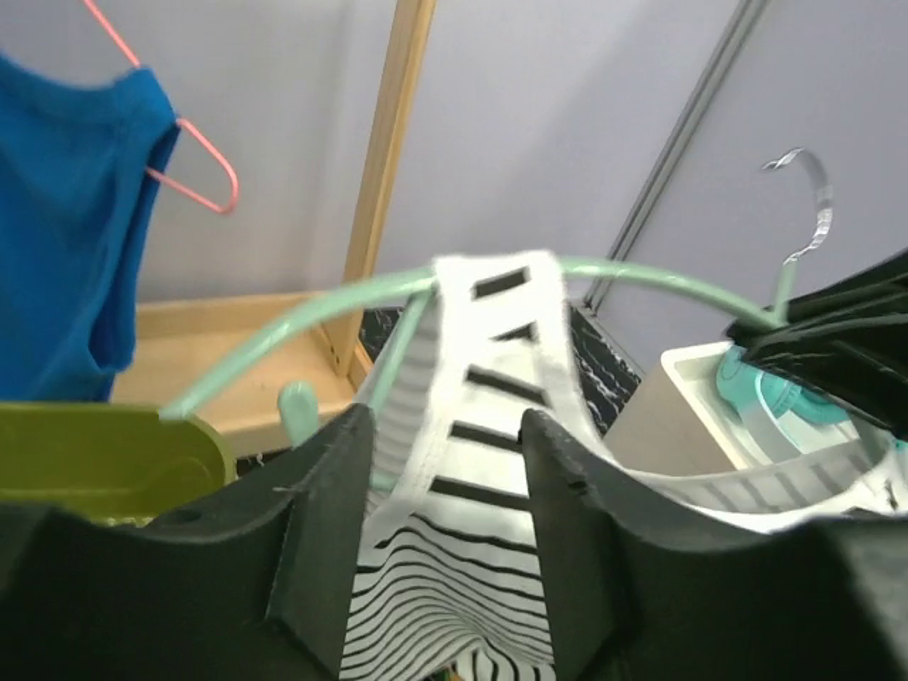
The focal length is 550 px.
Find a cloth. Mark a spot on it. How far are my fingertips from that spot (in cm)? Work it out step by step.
Where the fingertips would meet: at (449, 417), depth: about 14.9 cm
Cloth: at (77, 148), depth: about 38.6 cm
Forward = object depth - fingertip depth = 38.6 - 14.9 = 23.7 cm
Right of the fingertips: about -26.6 cm
Down from the fingertips: about -15.9 cm
Distance = sqrt(forward^2 + right^2 + down^2) = sqrt(23.7^2 + (-26.6)^2 + (-15.9)^2) = 39.0 cm
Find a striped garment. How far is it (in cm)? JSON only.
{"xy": [443, 524], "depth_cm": 18.3}
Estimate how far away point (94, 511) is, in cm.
50.5
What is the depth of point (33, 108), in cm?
38.4
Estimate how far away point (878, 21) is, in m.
0.73
